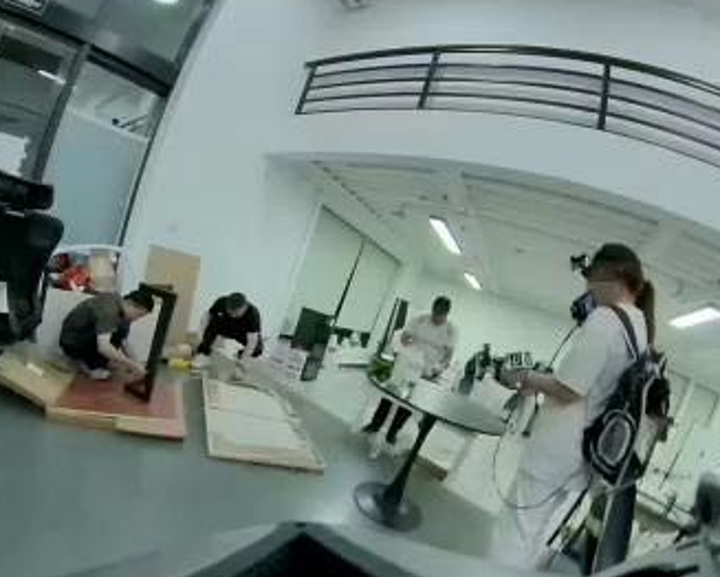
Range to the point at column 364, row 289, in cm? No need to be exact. 552 cm
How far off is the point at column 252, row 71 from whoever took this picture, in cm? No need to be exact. 303 cm
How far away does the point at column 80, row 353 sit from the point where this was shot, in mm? 1633 mm
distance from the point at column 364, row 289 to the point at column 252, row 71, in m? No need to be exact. 3.49 m
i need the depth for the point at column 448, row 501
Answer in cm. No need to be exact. 194 cm
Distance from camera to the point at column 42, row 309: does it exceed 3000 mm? no
